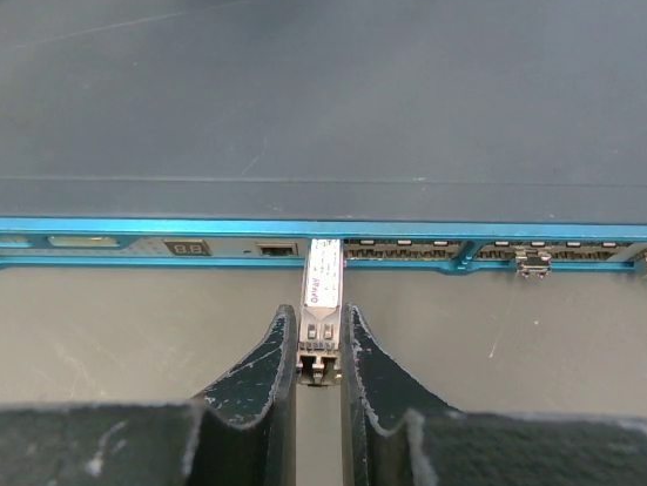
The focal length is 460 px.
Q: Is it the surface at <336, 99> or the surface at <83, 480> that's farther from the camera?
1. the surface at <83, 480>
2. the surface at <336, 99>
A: 2
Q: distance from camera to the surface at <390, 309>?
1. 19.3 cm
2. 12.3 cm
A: 1
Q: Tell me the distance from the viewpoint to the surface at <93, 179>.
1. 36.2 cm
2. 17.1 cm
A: 2
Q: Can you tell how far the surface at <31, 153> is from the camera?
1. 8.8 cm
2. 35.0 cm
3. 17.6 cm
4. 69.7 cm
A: 3
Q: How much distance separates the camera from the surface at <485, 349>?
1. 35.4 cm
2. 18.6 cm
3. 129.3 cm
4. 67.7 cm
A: 2
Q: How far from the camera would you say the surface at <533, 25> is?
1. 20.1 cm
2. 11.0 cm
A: 1
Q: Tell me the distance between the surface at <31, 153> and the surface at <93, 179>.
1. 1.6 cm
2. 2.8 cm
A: 2
